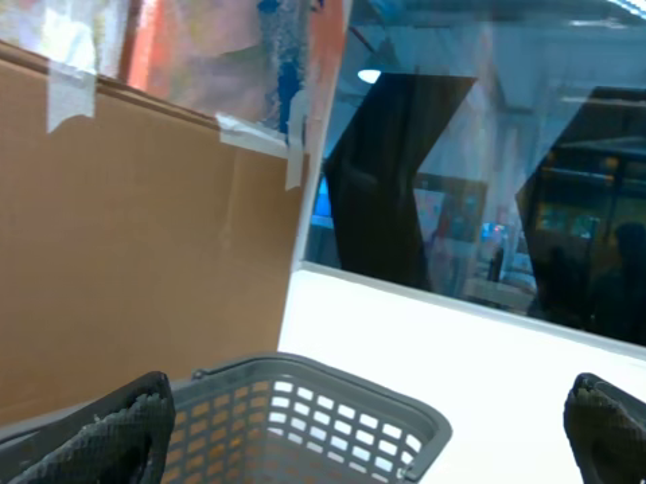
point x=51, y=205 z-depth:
515 mm.
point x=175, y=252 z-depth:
677 mm.
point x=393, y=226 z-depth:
912 mm.
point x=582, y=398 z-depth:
84 mm.
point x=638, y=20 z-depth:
695 mm.
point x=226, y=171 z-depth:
734 mm.
